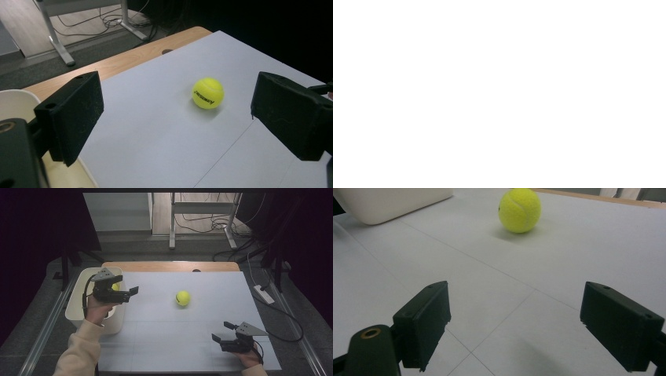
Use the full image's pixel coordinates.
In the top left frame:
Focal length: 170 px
Would you mind estimating how wide the ball at (x=207, y=92) is?
A: 11.1 cm B: 2.2 cm C: 3.7 cm D: 6.5 cm
D

Let me know the depth of the ball at (x=207, y=92).
A: 61.3 cm B: 112.1 cm C: 33.6 cm
C

